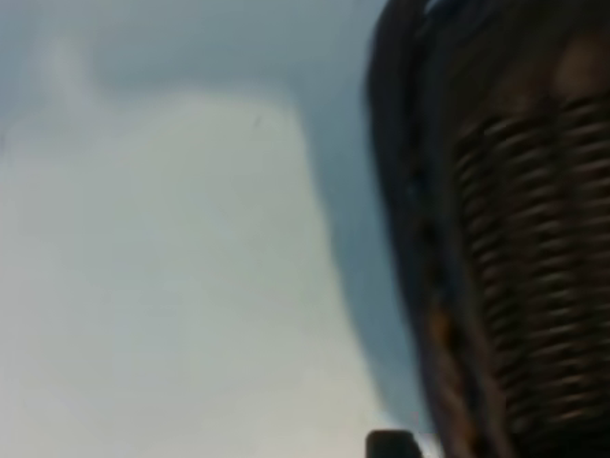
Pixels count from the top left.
**Question:** how far away is the spot at pixel (6, 371) from the camera in this shot
Measure in cm.
**Answer:** 24.9 cm or so.

**Question:** Depth to the spot at pixel (153, 40), please. Measure in cm.
**Answer:** Maybe 22.9 cm.

**Question:** Please estimate how far the spot at pixel (153, 40) lies from the spot at pixel (309, 332). Measure in cm.
**Answer:** Looks like 11.3 cm.

**Question:** how far is the spot at pixel (155, 365) from the spot at pixel (163, 96) in real life
Measure in cm.
**Answer:** Estimated: 9.5 cm.

**Question:** What's the distance between the spot at pixel (6, 371) and the spot at pixel (101, 391), in cm?
**Answer:** My estimate is 3.4 cm.

**Question:** Distance of the spot at pixel (163, 96) from camera < 10 cm?
**Answer:** nope

